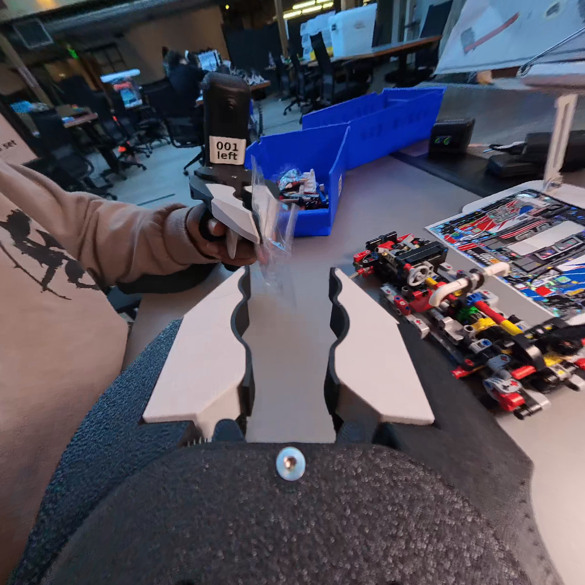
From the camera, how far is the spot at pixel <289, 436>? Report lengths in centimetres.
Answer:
20.6 centimetres from the camera.
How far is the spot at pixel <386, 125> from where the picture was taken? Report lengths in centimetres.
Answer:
Its depth is about 56.2 centimetres.
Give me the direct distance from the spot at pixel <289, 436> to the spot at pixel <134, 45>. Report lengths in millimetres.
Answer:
Approximately 7664 millimetres.
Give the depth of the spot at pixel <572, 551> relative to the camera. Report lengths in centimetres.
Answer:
Maybe 13.6 centimetres.
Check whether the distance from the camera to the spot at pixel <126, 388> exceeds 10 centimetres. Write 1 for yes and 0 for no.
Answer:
0
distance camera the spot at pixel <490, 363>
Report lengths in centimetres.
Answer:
The camera is 19.0 centimetres from the spot at pixel <490, 363>.
